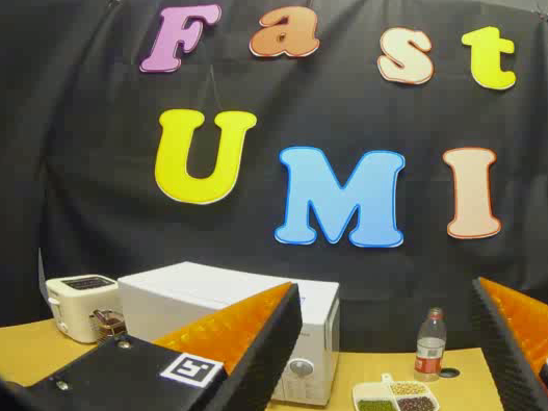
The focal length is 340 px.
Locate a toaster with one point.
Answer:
(80, 304)

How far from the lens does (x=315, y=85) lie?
926 millimetres

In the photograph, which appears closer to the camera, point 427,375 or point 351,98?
point 427,375

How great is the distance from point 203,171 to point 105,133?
1.392ft

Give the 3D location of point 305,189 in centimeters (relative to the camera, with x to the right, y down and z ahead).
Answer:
(8.5, -4.8, 90.8)

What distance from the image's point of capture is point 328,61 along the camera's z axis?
928mm

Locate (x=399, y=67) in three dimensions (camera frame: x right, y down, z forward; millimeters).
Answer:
(371, -481, 883)

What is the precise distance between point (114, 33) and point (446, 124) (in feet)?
4.33

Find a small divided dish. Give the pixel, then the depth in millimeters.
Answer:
(397, 400), 541 millimeters

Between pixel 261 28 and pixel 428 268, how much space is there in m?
1.00

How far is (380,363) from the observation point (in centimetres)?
73.1

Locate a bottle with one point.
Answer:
(429,344)

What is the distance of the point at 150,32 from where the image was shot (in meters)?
1.06

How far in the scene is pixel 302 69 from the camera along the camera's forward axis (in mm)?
941

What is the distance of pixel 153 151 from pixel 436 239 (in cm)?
88.3

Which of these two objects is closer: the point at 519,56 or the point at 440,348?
the point at 440,348

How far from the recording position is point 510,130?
786mm

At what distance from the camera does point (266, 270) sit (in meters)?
0.91

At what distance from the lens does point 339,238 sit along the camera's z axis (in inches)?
34.61
